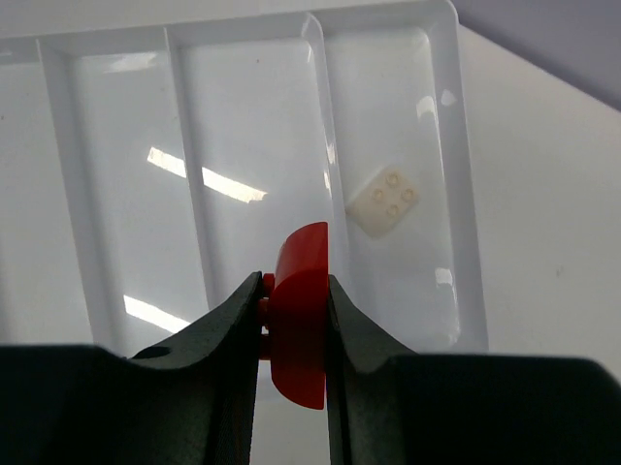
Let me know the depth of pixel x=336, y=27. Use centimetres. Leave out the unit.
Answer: 27.1
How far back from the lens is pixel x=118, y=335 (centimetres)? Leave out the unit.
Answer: 28.5
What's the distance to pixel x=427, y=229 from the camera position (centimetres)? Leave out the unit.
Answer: 30.0
